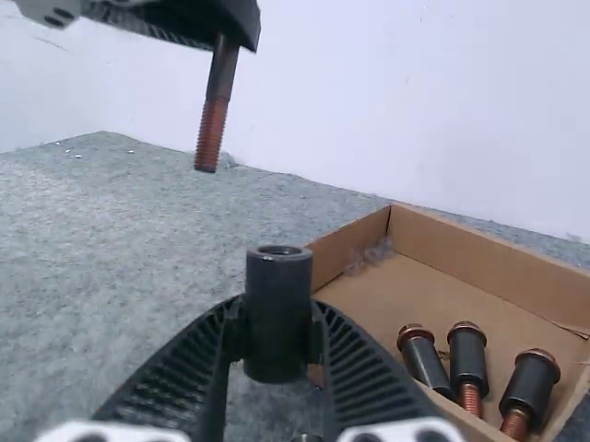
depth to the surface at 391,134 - 46.9 cm
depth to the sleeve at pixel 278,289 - 11.6 cm
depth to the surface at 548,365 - 22.4 cm
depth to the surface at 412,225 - 34.5 cm
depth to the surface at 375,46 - 43.7 cm
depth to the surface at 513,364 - 25.6 cm
